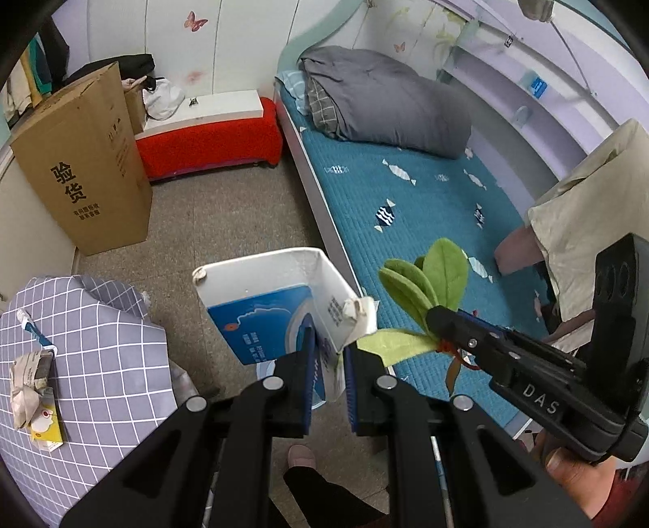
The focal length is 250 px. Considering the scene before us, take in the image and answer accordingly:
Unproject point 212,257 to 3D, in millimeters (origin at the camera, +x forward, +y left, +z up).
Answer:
(1058, 523, 63)

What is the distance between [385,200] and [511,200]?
0.991m

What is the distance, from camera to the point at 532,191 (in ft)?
3.334

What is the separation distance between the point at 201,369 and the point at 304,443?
49.3cm

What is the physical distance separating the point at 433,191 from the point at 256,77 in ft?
3.852

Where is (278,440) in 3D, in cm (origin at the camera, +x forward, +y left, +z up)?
(78.5, 18.6, -64.9)

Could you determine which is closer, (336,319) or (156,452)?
(156,452)

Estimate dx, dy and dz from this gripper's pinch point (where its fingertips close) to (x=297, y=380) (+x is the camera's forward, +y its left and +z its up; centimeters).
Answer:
(-4.7, 1.0, -0.4)

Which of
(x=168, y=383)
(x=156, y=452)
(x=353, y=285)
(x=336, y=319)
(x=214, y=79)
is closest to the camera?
(x=156, y=452)

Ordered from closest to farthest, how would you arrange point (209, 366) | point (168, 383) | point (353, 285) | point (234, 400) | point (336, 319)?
point (234, 400)
point (336, 319)
point (168, 383)
point (353, 285)
point (209, 366)

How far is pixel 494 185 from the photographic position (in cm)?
118.3

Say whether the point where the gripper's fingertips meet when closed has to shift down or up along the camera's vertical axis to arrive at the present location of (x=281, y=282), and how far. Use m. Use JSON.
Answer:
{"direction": "up", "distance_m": 0.029}

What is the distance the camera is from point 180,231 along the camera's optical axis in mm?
1074

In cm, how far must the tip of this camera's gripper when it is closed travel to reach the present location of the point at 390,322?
55.2

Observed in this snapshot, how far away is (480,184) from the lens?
1133mm

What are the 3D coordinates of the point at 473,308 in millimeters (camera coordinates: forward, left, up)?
(732, -496, -124)

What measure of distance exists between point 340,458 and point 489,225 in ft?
3.966

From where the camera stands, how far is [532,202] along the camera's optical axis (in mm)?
1034

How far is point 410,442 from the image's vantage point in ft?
0.168

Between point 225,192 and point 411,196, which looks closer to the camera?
point 411,196

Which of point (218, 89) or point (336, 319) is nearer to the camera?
point (336, 319)

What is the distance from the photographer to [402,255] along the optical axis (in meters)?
0.759

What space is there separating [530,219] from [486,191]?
0.726 meters

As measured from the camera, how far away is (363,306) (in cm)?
8.9

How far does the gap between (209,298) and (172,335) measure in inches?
38.22

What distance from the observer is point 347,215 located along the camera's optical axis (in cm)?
78.4

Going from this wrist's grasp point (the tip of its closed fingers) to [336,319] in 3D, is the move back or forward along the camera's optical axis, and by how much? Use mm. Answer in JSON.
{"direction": "back", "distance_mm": 28}
